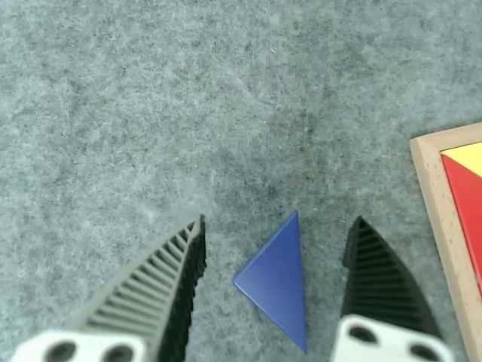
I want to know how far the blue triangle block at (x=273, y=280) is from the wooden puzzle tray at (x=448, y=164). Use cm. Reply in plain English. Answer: The straight-line distance between the blue triangle block at (x=273, y=280) and the wooden puzzle tray at (x=448, y=164) is 10.7 centimetres.
